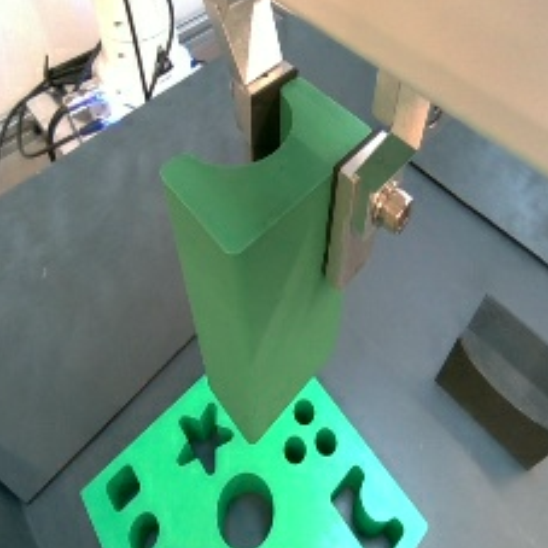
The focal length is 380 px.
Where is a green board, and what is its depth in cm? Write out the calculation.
Position in the image: (162, 508)
Edge pixels: (83, 492), (404, 492)
Size in the image = 404 - 83 = 321 px
Real size ≈ 29.9 cm
Distance = focal length · real size / size in the image = 380 · 29.9 / 321 = 35.4 cm
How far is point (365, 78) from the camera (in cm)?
62.1
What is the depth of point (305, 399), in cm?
39.4
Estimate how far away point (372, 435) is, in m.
0.43
